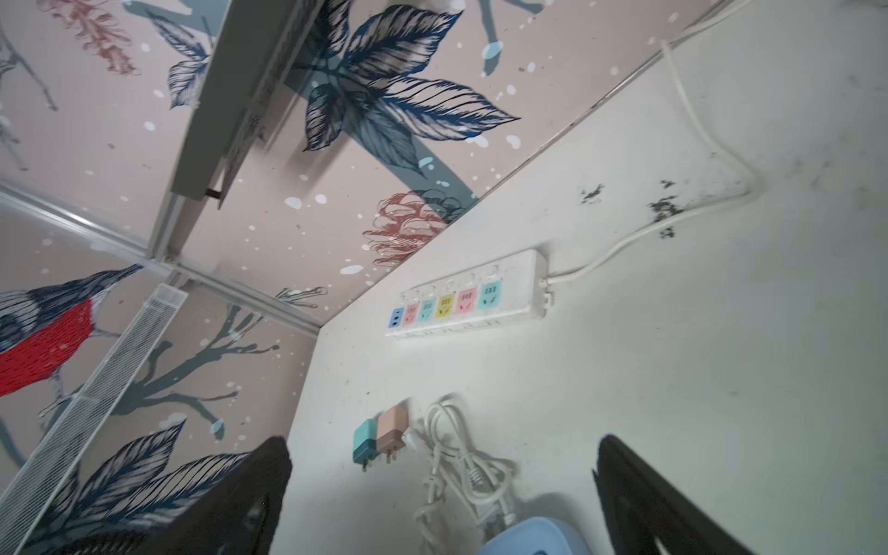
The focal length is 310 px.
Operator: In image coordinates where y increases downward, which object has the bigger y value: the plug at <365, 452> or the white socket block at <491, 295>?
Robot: the plug
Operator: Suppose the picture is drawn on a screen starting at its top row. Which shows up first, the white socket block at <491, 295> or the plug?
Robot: the white socket block
